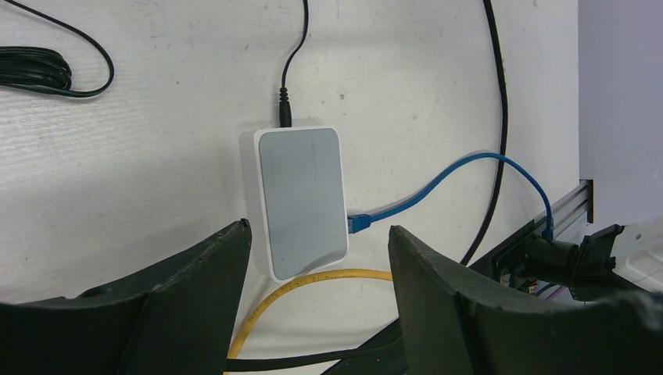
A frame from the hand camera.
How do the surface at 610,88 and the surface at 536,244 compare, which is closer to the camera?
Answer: The surface at 536,244.
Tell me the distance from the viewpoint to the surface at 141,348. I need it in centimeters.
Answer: 6.7 centimeters.
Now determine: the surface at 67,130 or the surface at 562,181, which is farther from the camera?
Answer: The surface at 562,181.
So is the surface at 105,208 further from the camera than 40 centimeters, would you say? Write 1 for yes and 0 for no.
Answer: 0
